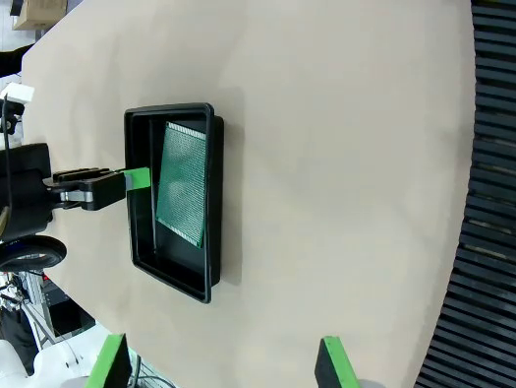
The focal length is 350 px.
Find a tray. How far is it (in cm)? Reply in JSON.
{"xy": [217, 197], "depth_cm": 32.4}
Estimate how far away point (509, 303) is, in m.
0.155
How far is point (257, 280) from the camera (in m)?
0.330
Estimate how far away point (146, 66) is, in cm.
36.6
